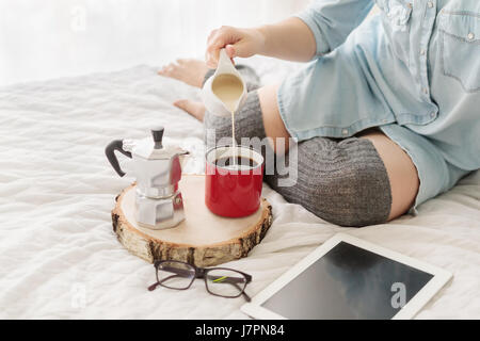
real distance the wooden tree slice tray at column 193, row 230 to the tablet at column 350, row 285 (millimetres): 245
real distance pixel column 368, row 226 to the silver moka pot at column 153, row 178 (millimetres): 356
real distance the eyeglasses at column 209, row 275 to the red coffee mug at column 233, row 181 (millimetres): 149
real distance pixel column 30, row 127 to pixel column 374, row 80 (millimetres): 639
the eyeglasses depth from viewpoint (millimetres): 1140
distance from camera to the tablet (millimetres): 1134
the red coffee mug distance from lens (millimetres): 1199
